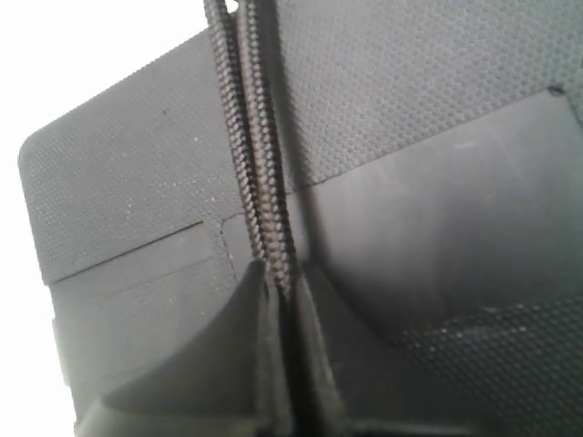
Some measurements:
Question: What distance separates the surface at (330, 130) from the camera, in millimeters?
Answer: It's about 118 millimeters away.

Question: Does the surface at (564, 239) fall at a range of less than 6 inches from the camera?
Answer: Yes.

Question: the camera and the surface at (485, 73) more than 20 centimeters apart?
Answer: No.

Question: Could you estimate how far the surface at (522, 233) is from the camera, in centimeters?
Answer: Roughly 9.9 centimeters from the viewpoint.

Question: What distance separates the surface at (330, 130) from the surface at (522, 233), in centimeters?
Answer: The distance is about 5.1 centimeters.

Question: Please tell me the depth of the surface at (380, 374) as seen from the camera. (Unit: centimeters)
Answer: The surface at (380, 374) sits about 6.6 centimeters away.

